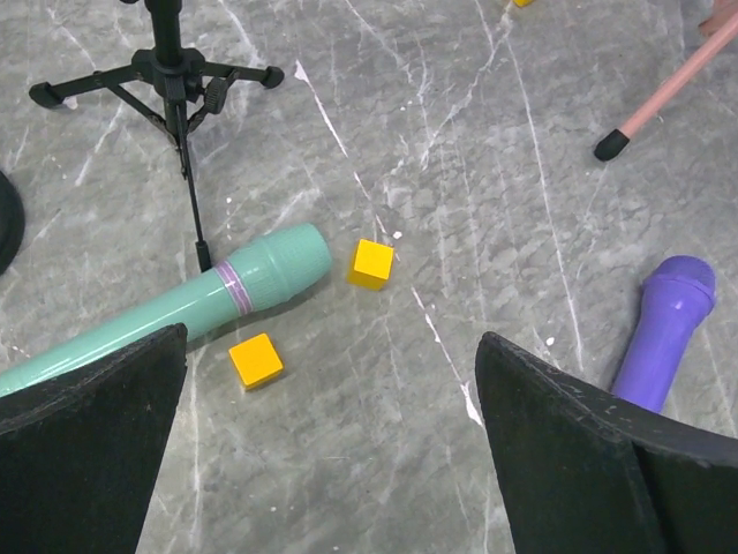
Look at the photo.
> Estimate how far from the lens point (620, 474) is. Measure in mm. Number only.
71
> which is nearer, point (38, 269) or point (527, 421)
point (527, 421)
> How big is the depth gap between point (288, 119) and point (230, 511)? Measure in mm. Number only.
109
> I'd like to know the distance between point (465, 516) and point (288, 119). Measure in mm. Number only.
318
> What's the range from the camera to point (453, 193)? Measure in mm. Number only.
413
